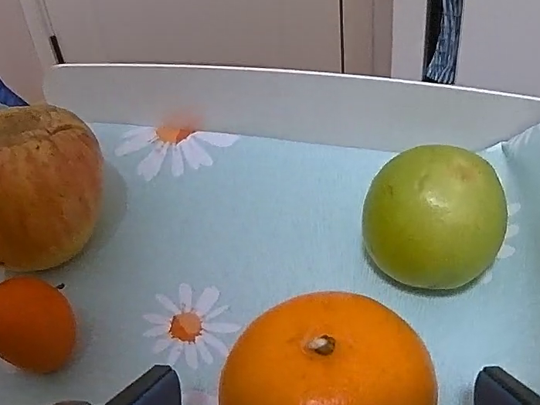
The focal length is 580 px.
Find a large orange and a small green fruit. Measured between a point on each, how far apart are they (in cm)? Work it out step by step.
Large orange: pixel (325, 382), depth: about 11.5 cm
Small green fruit: pixel (437, 208), depth: about 19.0 cm
Difference across the image: about 5.5 cm
Depth difference = 19.0 - 11.5 = 7.5 cm
Total distance = sqrt(difference across the image^2 + depth difference^2) = sqrt(5.5^2 + 7.5^2) = 9.3 cm
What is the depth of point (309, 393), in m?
0.12
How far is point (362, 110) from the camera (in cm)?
25.5
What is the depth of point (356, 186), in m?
0.26
